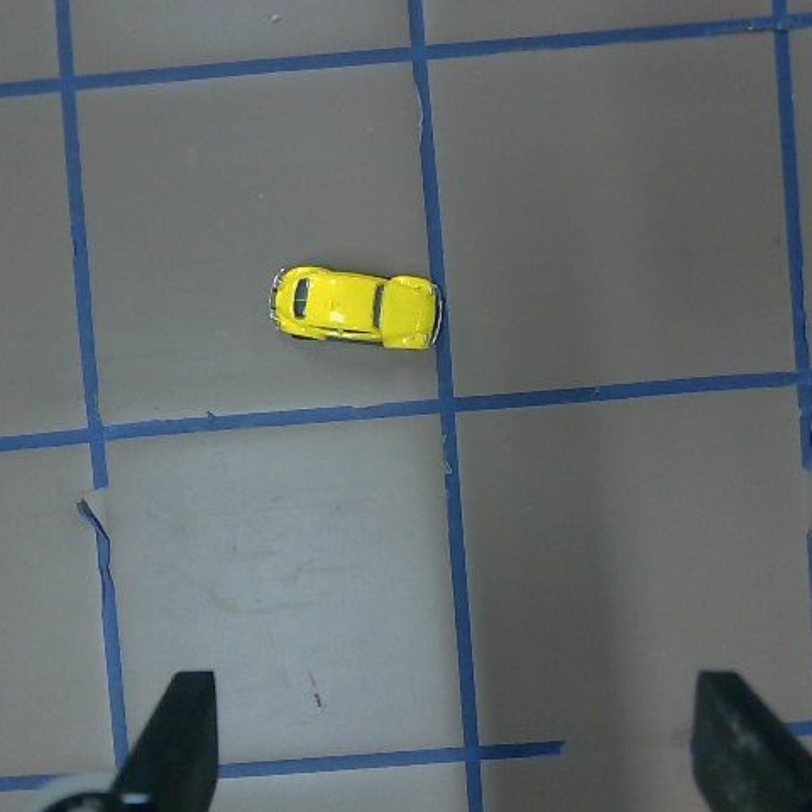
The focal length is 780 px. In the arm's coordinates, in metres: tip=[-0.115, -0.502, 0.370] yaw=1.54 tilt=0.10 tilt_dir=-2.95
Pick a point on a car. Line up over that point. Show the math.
Car: pixel (318, 303)
Going straight down, the gripper lands at: (419, 488)
Error right in the picture: about -0.064 m
Error up in the picture: about 0.122 m
Picture right, in the arm's axes = (cos(yaw), sin(yaw)) = (cos(1.54), sin(1.54)) = (0.031, 1.000)
Picture up, in the arm's axes = (-sin(yaw), cos(yaw)) = (-1.000, 0.031)
Move = error right * picture right + error up * picture up = -0.064 * (0.031, 1.000) + 0.122 * (-1.000, 0.031) = (-0.124, -0.060) m
New position = tip + move = (-0.115, -0.502) + (-0.124, -0.060) = (-0.239, -0.562) m
Distance to move = sqrt((-0.124)^2 + (-0.060)^2) = 0.138 m
Already lined up (within 0.02 m)? 0.138 >= 0.02, so no
